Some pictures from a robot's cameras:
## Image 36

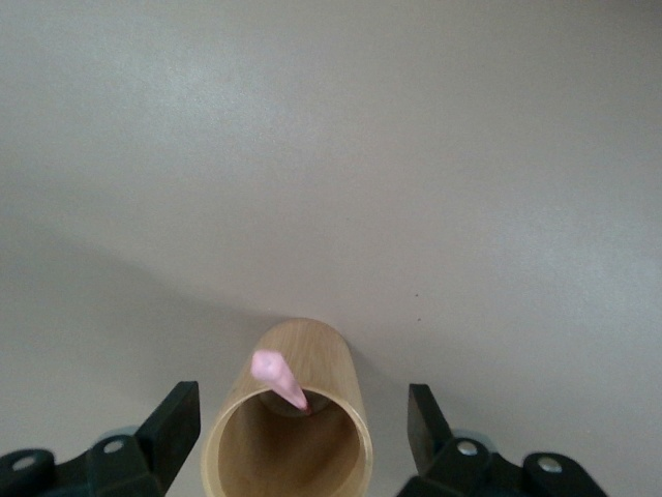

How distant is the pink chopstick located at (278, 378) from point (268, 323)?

approximately 8.3 inches

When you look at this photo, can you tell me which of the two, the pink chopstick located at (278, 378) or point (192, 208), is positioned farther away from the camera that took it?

point (192, 208)

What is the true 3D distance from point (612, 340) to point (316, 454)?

approximately 9.8 inches

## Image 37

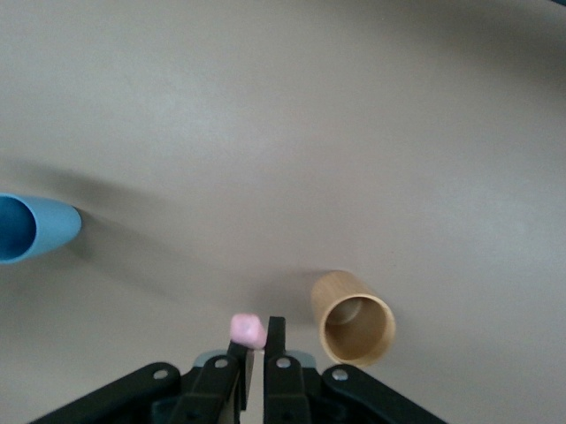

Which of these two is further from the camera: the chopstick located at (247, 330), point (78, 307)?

point (78, 307)

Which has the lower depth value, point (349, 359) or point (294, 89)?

point (349, 359)

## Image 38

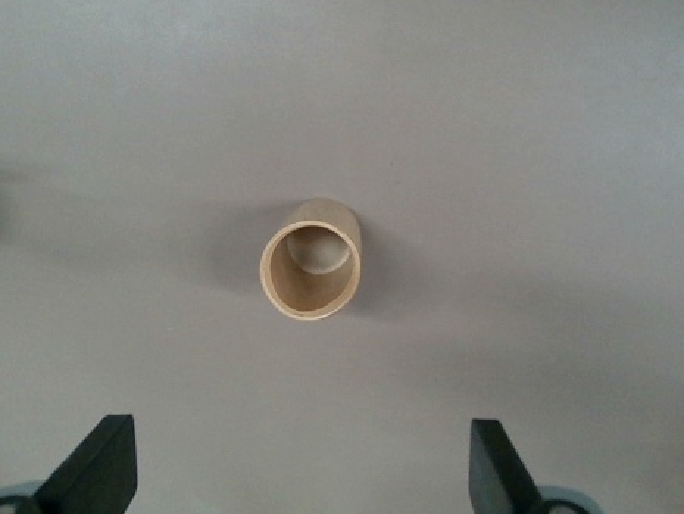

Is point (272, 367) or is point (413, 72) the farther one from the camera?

point (272, 367)

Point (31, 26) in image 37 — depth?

approximately 18.5 inches

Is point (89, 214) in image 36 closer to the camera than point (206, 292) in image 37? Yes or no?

yes

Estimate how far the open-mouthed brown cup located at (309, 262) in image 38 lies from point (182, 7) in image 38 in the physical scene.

approximately 10.7 inches

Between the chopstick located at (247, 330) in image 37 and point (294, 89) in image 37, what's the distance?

approximately 15.8 inches

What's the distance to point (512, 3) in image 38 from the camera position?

approximately 20.1 inches

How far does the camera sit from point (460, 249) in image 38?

approximately 22.5 inches

